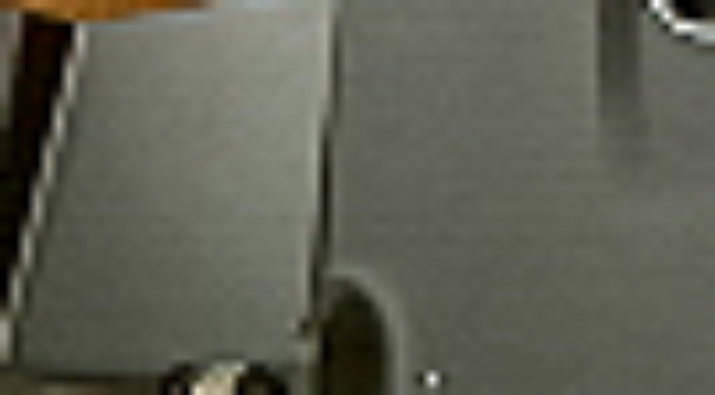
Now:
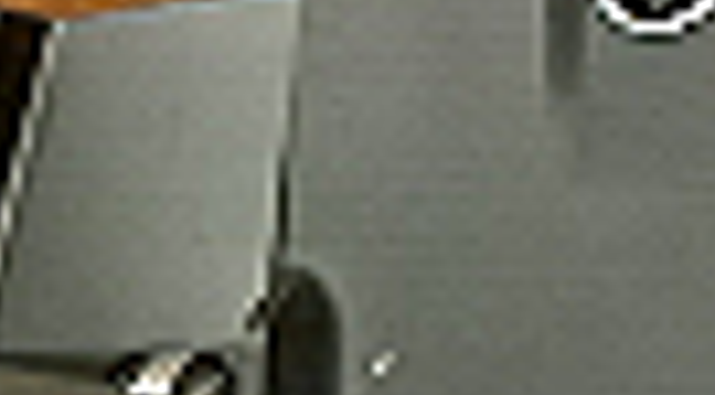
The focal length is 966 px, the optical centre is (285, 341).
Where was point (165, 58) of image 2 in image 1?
[198, 60]
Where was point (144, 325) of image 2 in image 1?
[186, 333]
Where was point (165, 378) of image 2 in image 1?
[219, 394]
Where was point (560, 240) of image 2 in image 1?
[616, 248]
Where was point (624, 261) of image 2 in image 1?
[684, 271]
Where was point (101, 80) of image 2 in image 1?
[131, 82]
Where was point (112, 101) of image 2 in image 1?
[143, 104]
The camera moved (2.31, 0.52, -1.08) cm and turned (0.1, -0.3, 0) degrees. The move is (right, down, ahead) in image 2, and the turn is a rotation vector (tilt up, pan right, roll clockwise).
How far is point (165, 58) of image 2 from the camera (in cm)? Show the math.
Same point in image 1: (198, 60)
Lens distortion: small
Without the rotation = (198, 60) rotated by (-0.1, 0.3, 0) degrees = (203, 62)
Parallax in x = 203 − 165 = 38 px
Pixels from centre = 203 − 285 = -82 px
Depth = (focal length × move right − pixels from centre × move ahead) ÷ parallax = (966 × 2.31 − (-82) × (-1.08)) ÷ 38 = (2231.46 − 88.56) ÷ 38 = 2142.9 ÷ 38 = 56.4 cm
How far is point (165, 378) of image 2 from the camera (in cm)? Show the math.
Same point in image 1: (219, 394)
Lens distortion: small
Without the rotation = (219, 394) rotated by (-0.1, 0.3, 0) degrees = (224, 396)
Parallax in x = 224 − 165 = 59 px
Pixels from centre = 224 − 285 = -61 px
Depth = (focal length × move right − pixels from centre × move ahead) ÷ parallax = (966 × 2.31 − (-61) × (-1.08)) ÷ 59 = (2231.46 − 65.88) ÷ 59 = 2165.58 ÷ 59 = 36.7 cm
